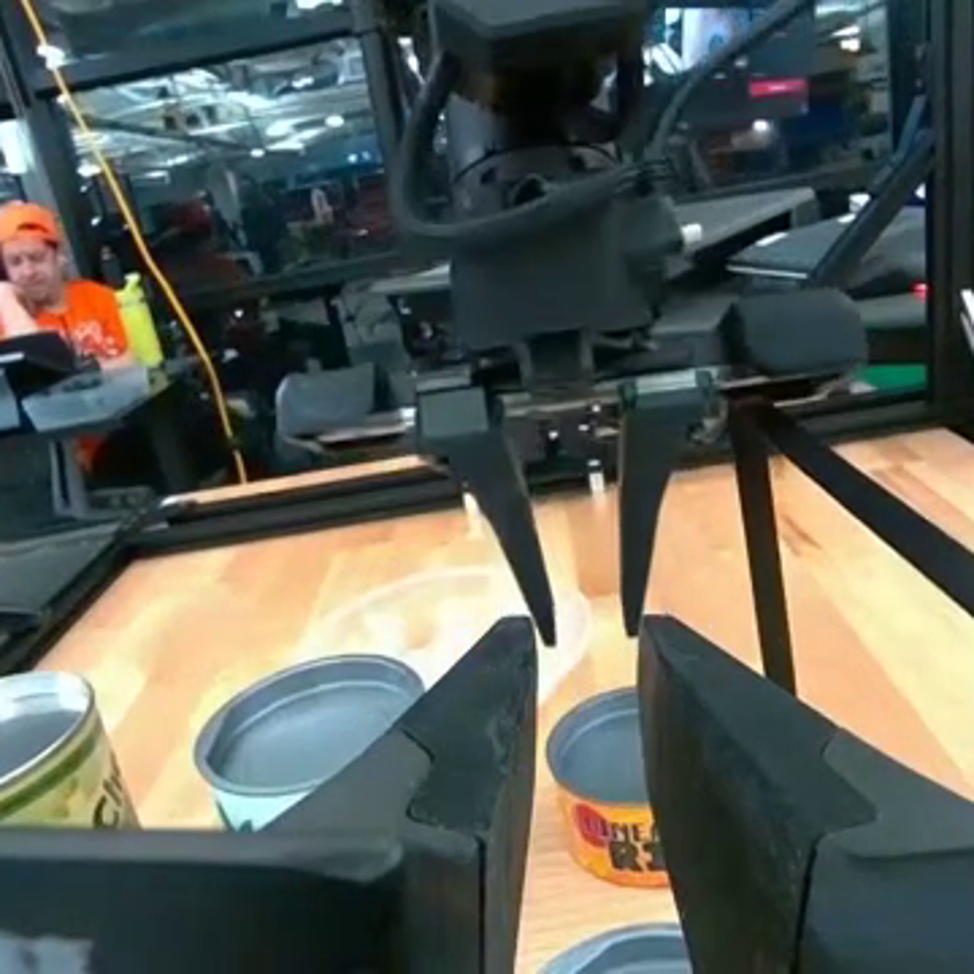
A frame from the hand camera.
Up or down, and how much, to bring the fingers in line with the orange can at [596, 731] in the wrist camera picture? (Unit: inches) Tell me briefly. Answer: Roughly 4.9 inches down.
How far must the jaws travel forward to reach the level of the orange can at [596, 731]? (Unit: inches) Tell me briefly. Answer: Something like 6.3 inches.
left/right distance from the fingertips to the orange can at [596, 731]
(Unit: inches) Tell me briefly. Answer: Just about 0.9 inches to the right.
